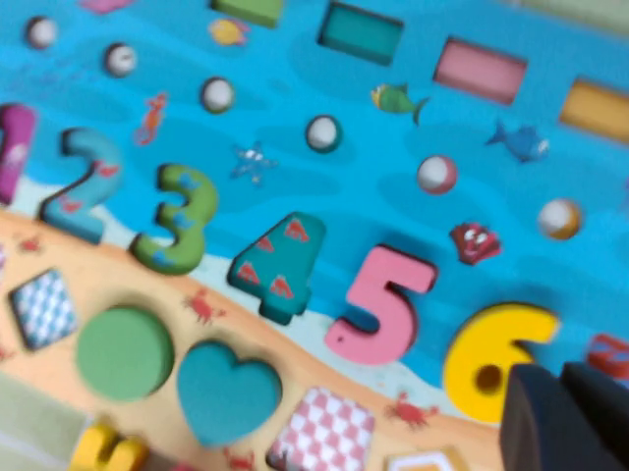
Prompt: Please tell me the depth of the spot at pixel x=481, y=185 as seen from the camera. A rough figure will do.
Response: Approximately 7 inches.

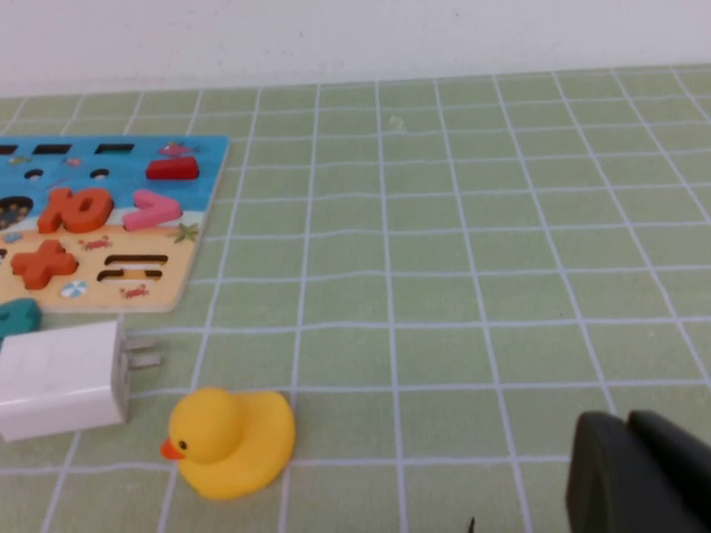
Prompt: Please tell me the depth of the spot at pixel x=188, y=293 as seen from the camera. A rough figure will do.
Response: Approximately 15 inches.

